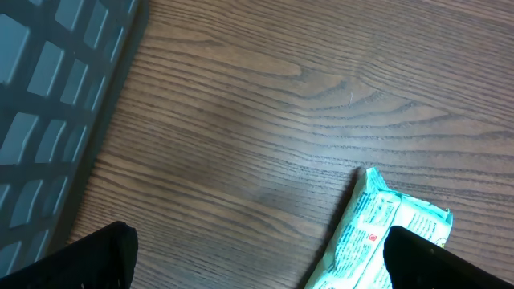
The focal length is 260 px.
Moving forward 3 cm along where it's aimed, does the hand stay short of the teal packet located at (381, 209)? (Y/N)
Y
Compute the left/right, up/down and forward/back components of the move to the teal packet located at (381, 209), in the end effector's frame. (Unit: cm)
right: 8.9; down: 5.0; forward: 7.6
